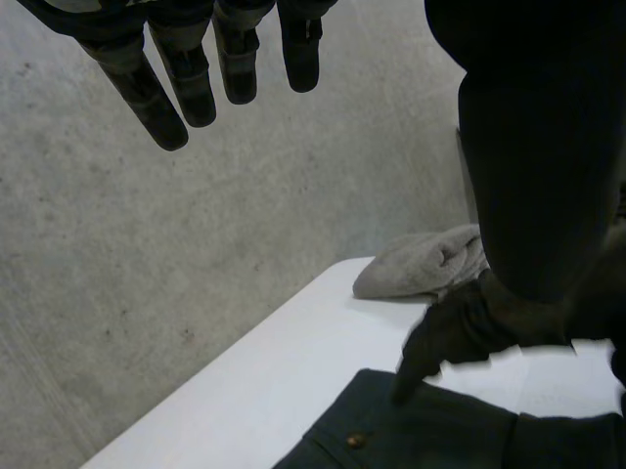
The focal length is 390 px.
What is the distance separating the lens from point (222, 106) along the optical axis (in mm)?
810

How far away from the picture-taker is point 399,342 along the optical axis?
561mm
